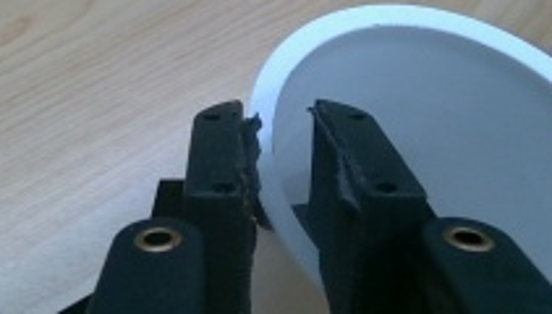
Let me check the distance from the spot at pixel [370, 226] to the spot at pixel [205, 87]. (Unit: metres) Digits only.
0.167
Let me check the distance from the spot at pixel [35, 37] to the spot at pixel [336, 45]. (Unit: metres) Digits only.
0.156
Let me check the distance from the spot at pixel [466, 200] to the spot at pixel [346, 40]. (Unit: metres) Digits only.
0.068
